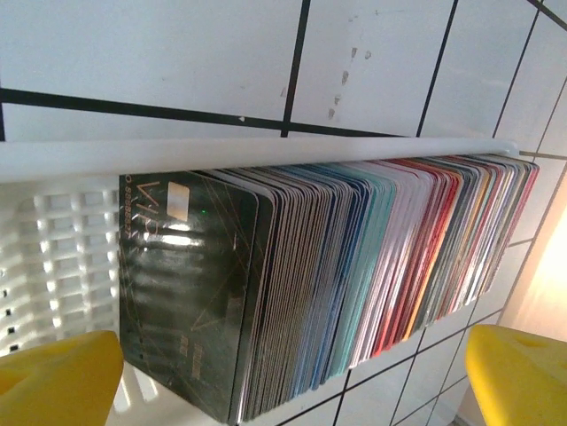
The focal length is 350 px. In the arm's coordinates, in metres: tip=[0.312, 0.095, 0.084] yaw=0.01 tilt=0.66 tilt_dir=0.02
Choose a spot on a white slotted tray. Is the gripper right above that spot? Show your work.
White slotted tray: at (58, 224)
Where the gripper would land: (260, 316)
Offset right in the picture ~ -0.040 m
Offset up in the picture ~ 0.022 m
Picture right, in the arm's axes = (cos(yaw), sin(yaw)) = (cos(0.01), sin(0.01)) = (1.000, 0.010)
Picture up, in the arm's axes = (-sin(yaw), cos(yaw)) = (-0.010, 1.000)
Move = offset right * picture right + offset up * picture up = -0.040 * (1.000, 0.010) + 0.022 * (-0.010, 1.000) = (-0.040, 0.022) m
Target = tip + move = (0.312, 0.095) + (-0.040, 0.022) = (0.272, 0.117) m
Distance to move = sqrt((-0.040)**2 + 0.022**2) = 0.046 m
Lined up (within 0.02 m)? 0.046 >= 0.02, so no
